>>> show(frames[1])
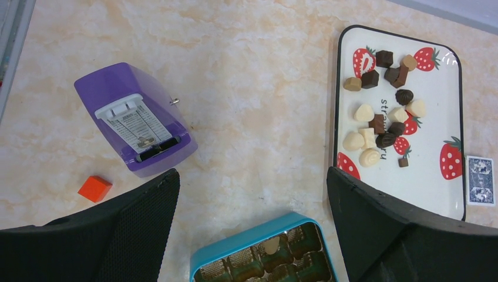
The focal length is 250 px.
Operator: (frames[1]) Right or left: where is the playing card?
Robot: right
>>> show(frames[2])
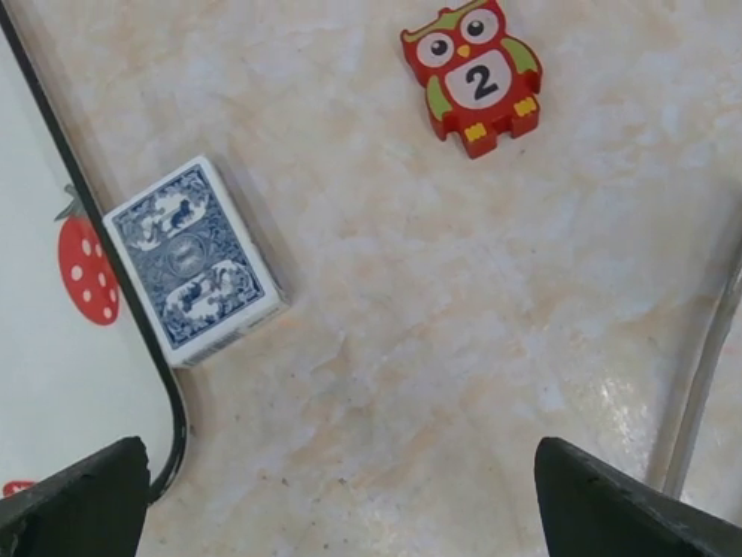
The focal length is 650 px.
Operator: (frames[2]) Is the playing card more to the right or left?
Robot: left
